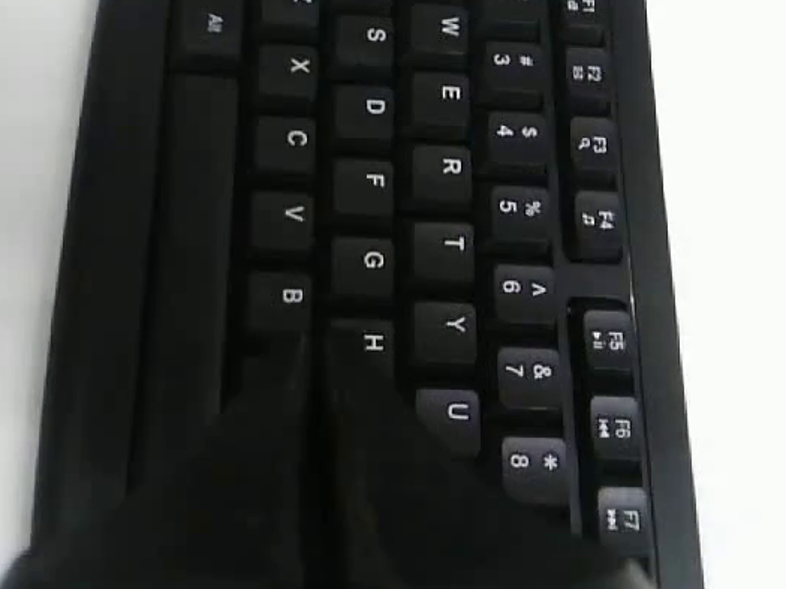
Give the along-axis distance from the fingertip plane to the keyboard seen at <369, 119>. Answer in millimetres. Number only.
76

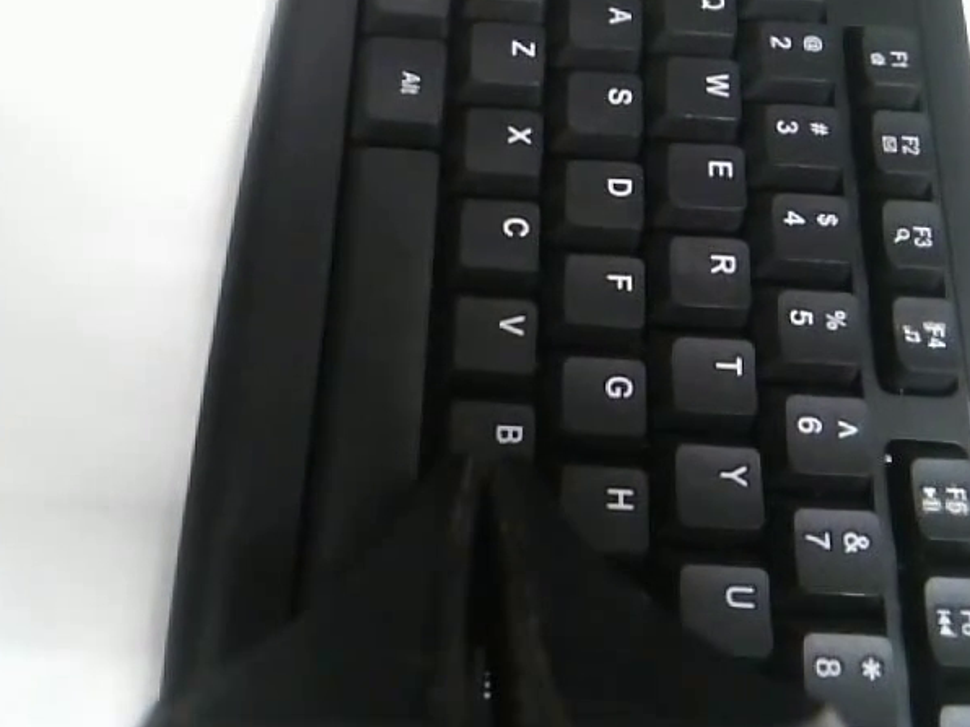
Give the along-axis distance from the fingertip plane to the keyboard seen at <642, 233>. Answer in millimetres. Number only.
44

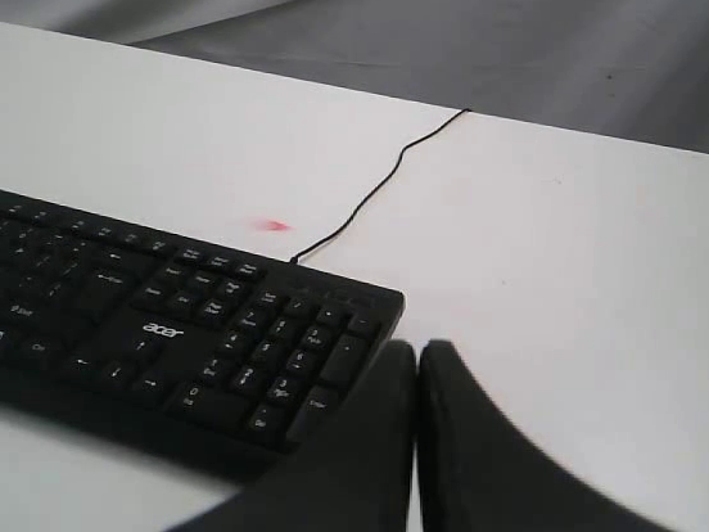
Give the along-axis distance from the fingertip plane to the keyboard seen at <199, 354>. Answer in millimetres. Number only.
196

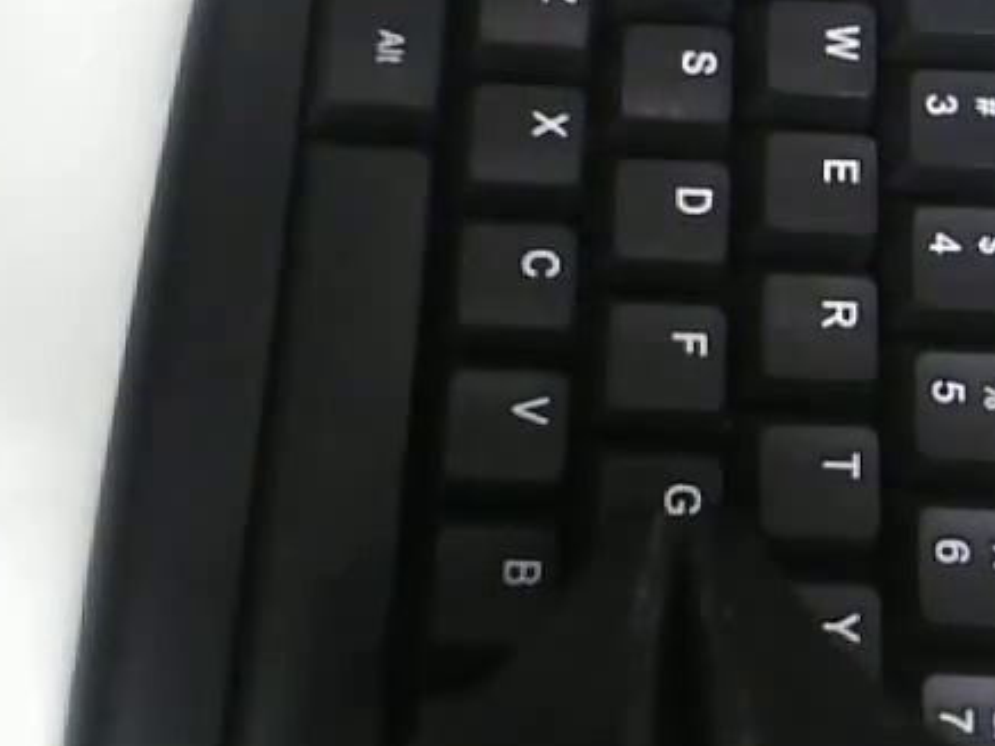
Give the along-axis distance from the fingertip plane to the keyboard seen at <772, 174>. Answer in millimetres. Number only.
42

